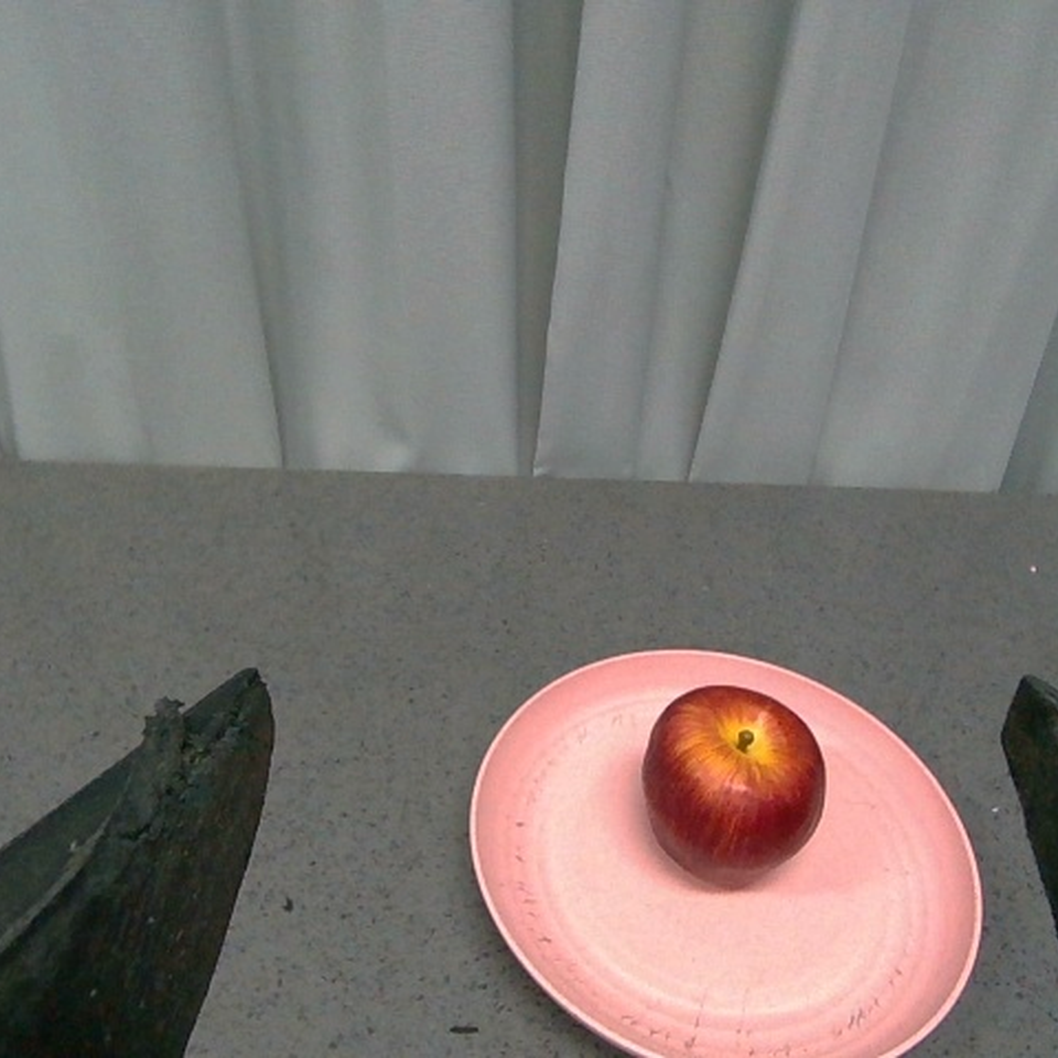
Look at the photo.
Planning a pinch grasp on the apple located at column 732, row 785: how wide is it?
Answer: 78 millimetres
